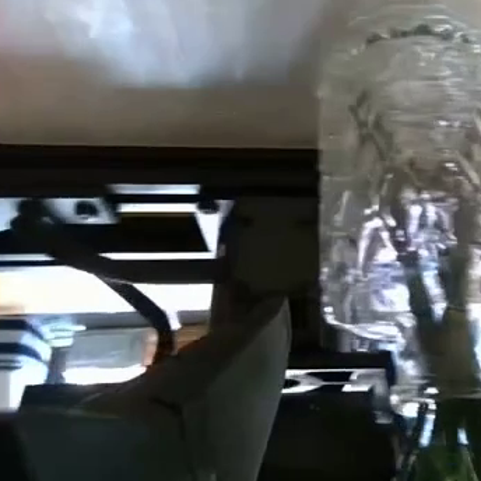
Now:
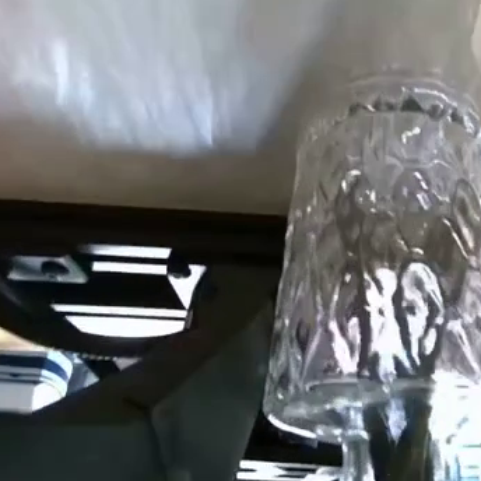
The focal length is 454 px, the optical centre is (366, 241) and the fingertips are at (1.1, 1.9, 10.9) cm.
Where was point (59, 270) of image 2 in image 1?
[91, 211]
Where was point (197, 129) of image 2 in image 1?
[227, 58]
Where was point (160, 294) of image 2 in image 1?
[188, 237]
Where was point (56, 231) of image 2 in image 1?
[87, 172]
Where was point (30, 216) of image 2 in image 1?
[57, 158]
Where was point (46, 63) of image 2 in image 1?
out of view
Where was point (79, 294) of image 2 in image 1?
[113, 238]
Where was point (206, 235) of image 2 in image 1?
[232, 171]
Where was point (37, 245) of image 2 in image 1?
[69, 187]
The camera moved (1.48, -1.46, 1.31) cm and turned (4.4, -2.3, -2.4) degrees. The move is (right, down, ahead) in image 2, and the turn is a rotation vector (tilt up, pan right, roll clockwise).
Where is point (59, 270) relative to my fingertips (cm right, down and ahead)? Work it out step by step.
Match in image 1: (91, 211)
Lens distortion: small
Corrected for the turn = (91, 211) rotated by (-4.4, 2.3, 2.4) degrees = (117, 235)
Shift in x = 117 - 59 = 58 px
Pixels from centre = 117 - 366 = -249 px
Depth = (focal length * move right - pixels from centre * move ahead) / shift = (454 * 1.48 - (-249) * 1.31) / 58 = (671.92 - (-326.19)) / 58 = 998.11 / 58 = 17.2 cm
Right of the camera ≈ -11.8 cm
Down from the camera ≈ 1.1 cm
From the fingertips = (right, down, depth) - fingertips = (-11.8, 1.1, 17.2) - (1.1, 1.9, 10.9) = (-12.9, -0.8, 6.3) cm
Between the fingers? no
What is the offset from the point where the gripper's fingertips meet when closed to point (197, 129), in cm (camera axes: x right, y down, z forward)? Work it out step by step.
Match in image 1: (227, 58)
Lens distortion: small
Corrected for the turn = (227, 58) rotated by (-4.4, 2.3, 2.4) degrees = (257, 94)
Shift in x = 257 - 197 = 60 px
Pixels from centre = 257 - 366 = -109 px
Depth = (focal length * move right - pixels from centre * move ahead) / shift = (454 * 1.48 - (-109) * 1.31) / 60 = (671.92 - (-142.79)) / 60 = 814.71 / 60 = 13.6 cm
Right of the camera = (x - centre x) * depth / focal length = (197 - 366) * 13.6 / 454 = -5.1 cm
Down from the camera = (y - centre y) * depth / focal length = (129 - 241) * 13.6 / 454 = -3.4 cm
From the fingertips = (right, down, depth) - fingertips = (-5.1, -3.4, 13.6) - (1.1, 1.9, 10.9) = (-6.2, -5.3, 2.7) cm
Between the fingers? no
